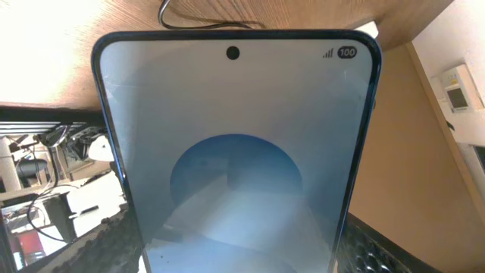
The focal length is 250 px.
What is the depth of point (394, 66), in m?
0.86
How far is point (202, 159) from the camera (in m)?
0.07
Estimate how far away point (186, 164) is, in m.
0.08
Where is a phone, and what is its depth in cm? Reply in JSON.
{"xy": [238, 106], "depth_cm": 6.8}
